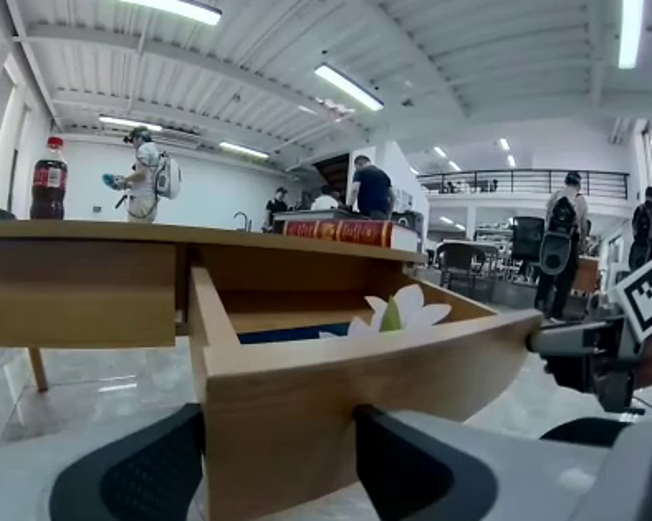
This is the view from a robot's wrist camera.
Range to point <479, 285>? Answer in m.
About 3.29 m.
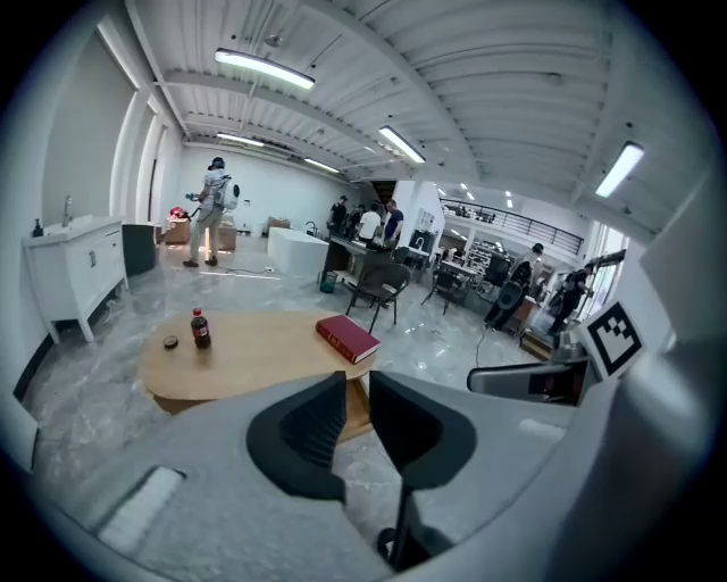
Range to point <231, 342>? Answer in m.
About 0.59 m.
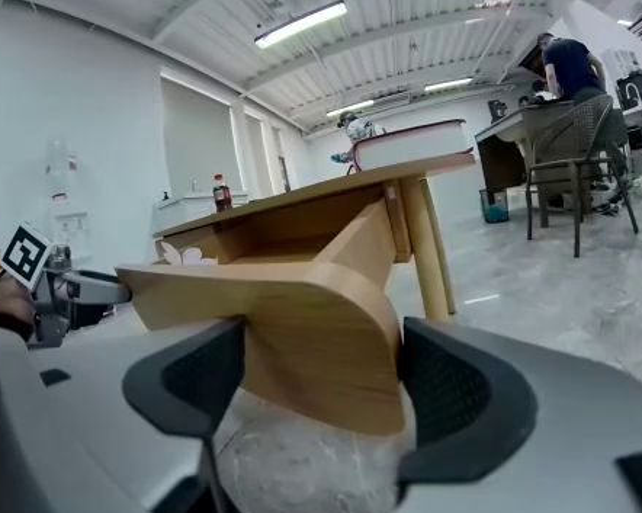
Range to point <363, 109>? Answer in m.
About 4.66 m.
